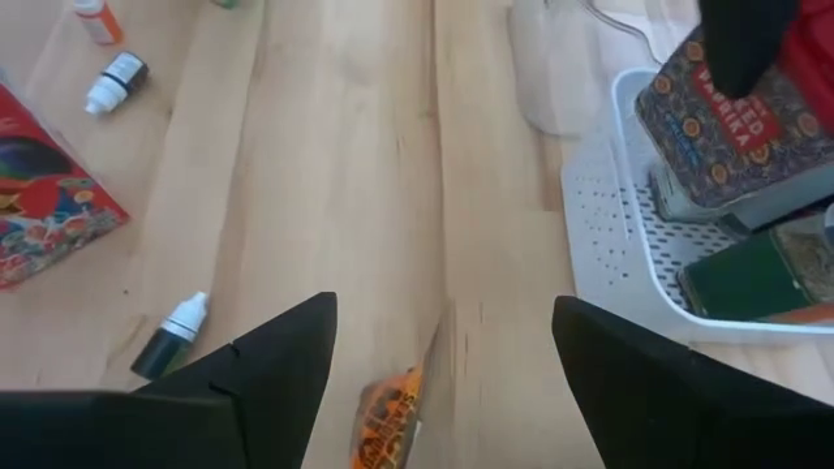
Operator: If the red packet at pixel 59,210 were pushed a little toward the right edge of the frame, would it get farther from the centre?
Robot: no
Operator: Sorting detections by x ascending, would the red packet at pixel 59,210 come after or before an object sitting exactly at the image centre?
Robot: before
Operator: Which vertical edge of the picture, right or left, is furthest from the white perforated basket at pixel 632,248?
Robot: left
